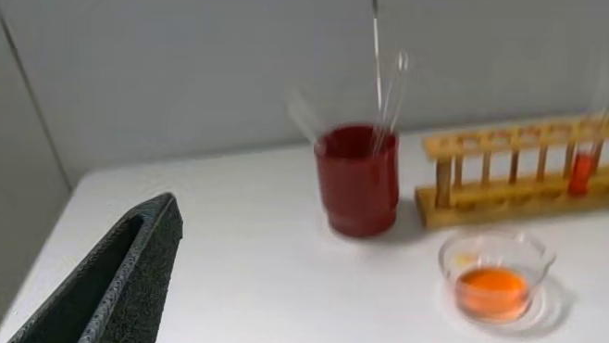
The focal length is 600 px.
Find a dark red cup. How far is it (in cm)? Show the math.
Pixel: (358, 174)
Opposite edges: (355, 123), (358, 236)
Span in the image = sqrt((358 - 355)**2 + (236 - 123)**2) = 113 px
Real span ~ 11.2 cm
Depth = focal length * real span / span in the image = 600 * 11.2 / 113 = 59.5 cm
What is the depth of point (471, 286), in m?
0.51
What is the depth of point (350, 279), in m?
0.54
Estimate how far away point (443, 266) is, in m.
0.52
